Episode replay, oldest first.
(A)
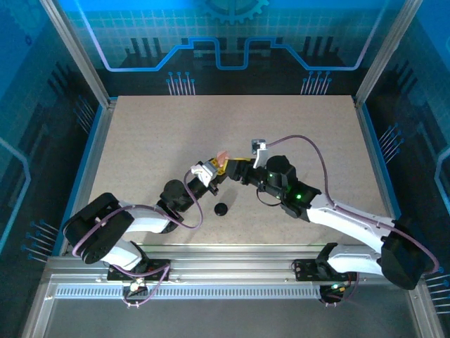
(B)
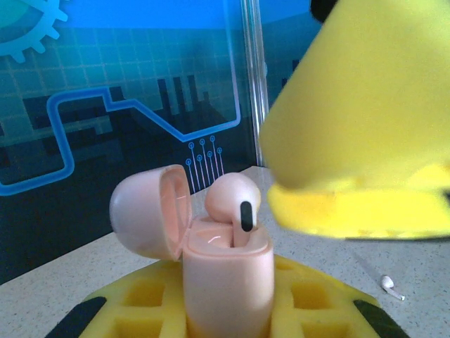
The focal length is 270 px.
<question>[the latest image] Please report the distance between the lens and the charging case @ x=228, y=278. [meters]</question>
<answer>Around 0.051 m.</answer>
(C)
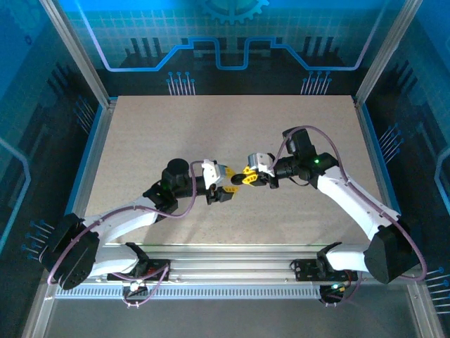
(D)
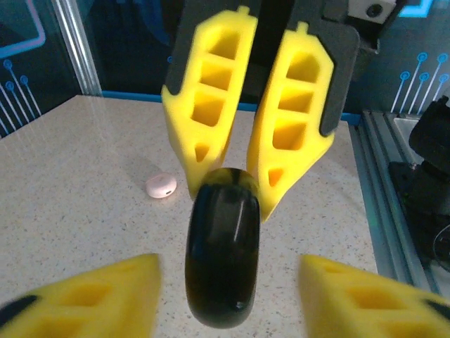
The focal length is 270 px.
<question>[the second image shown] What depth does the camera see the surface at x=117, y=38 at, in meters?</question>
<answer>Estimated at 0.550 m.</answer>
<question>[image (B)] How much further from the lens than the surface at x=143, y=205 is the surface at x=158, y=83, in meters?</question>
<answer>Something like 0.565 m.</answer>
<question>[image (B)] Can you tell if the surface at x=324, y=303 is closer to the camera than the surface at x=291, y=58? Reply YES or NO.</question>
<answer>YES</answer>
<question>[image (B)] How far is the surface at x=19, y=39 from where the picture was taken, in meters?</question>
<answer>Depth: 0.444 m.</answer>
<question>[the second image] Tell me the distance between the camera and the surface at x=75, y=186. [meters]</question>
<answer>0.529 m, roughly.</answer>
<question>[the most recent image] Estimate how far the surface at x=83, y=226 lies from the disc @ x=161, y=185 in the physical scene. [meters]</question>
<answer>Just about 0.119 m.</answer>
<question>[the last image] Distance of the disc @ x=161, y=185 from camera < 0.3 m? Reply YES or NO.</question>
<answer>NO</answer>
